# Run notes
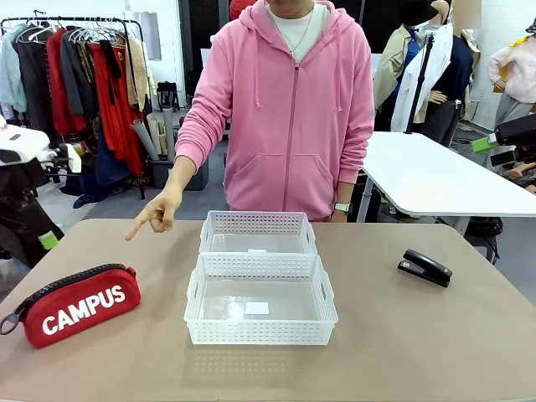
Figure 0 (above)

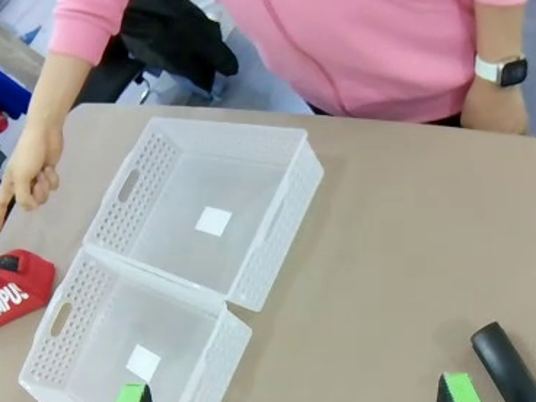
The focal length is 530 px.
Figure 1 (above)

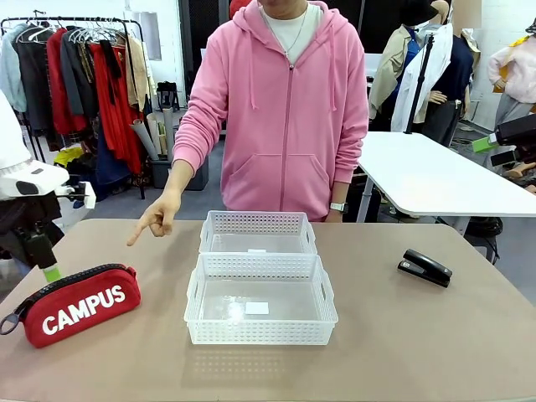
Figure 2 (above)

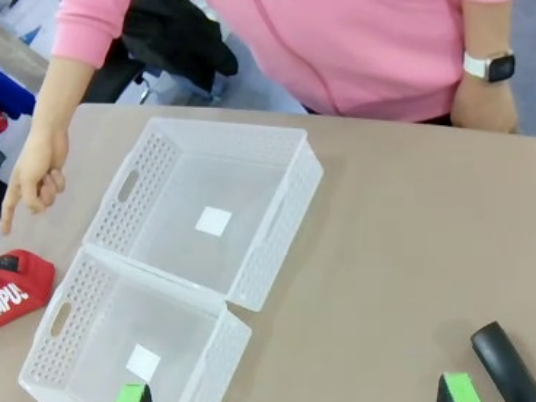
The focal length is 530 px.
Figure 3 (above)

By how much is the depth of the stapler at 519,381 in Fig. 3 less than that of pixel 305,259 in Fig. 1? 0.213 m.
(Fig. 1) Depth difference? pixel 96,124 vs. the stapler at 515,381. ~0.621 m.
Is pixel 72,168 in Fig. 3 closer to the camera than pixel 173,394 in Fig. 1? No.
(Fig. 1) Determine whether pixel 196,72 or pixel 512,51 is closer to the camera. Pixel 512,51.
